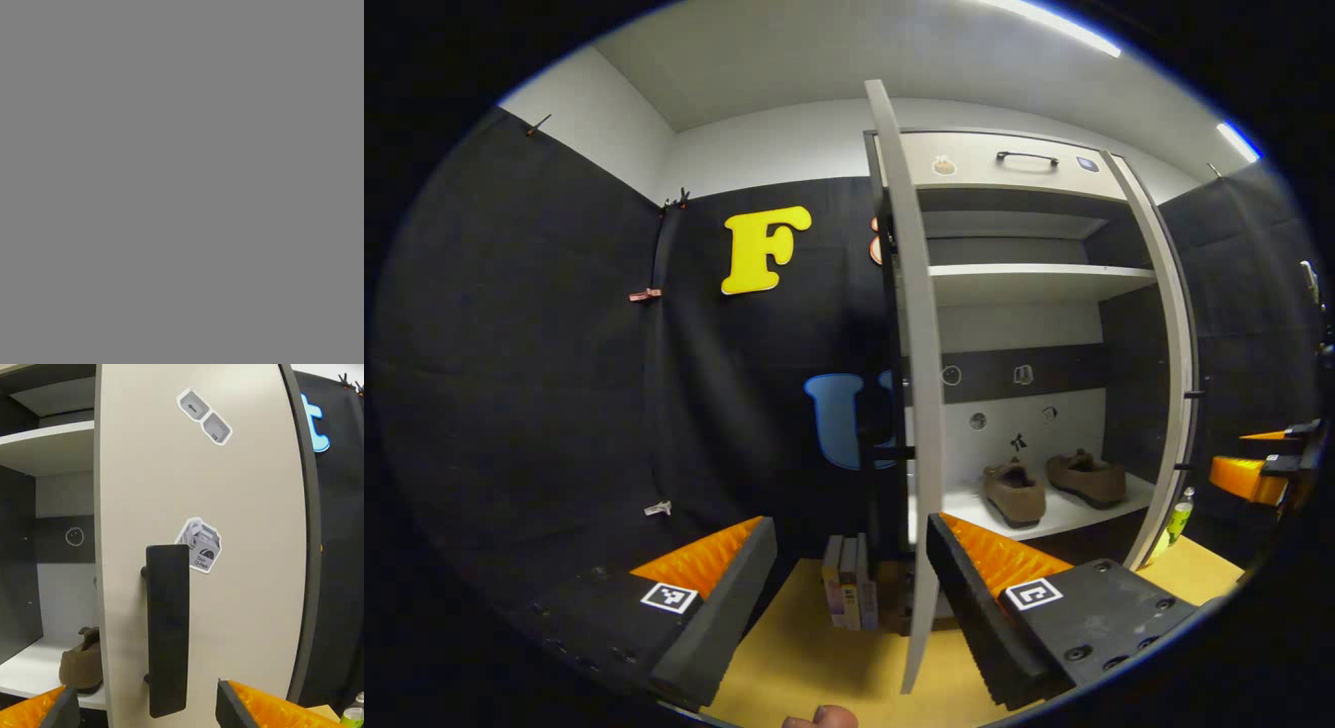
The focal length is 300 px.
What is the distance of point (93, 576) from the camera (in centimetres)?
66.3

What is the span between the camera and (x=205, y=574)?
0.29 meters

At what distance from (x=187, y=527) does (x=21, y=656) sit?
0.49 meters

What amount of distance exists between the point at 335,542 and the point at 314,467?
0.80m

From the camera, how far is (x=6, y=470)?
0.50 m

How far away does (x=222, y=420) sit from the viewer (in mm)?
302

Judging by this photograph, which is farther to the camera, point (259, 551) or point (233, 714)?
point (259, 551)

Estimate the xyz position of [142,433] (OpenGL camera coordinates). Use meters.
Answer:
(-0.034, 0.121, -0.261)

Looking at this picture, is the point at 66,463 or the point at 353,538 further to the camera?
the point at 353,538

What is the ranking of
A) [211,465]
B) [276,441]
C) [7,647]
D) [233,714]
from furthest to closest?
[7,647] → [276,441] → [211,465] → [233,714]

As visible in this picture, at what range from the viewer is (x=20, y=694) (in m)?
0.38

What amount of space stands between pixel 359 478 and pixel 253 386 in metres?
0.96

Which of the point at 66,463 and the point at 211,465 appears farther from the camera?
the point at 66,463

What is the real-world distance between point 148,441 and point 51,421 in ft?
1.69

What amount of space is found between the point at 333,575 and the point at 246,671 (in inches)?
34.69

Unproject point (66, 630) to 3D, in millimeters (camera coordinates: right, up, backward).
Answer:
(-280, -238, -665)

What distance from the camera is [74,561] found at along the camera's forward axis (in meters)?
0.66

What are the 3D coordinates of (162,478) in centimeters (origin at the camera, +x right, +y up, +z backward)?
(-1.7, 7.2, -27.0)

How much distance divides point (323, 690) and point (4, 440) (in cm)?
143.6

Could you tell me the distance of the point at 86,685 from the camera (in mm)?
393

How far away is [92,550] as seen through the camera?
0.66 metres

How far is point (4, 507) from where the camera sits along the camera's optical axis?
0.50m

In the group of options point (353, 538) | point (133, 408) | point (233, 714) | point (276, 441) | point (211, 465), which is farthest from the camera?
point (353, 538)
